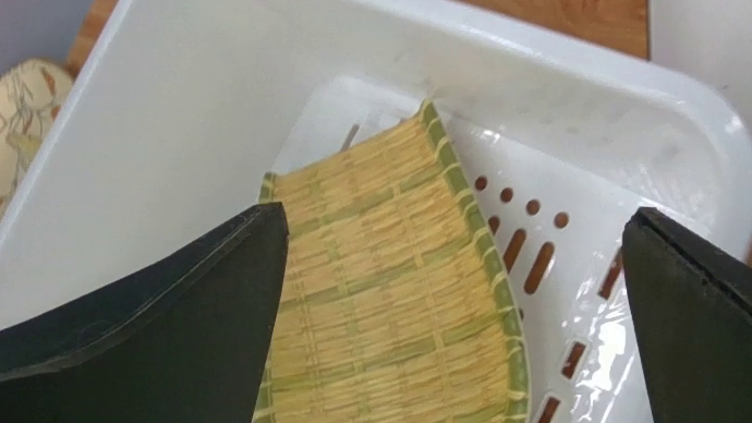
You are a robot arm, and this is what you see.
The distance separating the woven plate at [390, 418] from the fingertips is 282 mm.
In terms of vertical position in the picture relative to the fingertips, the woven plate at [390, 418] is further down.
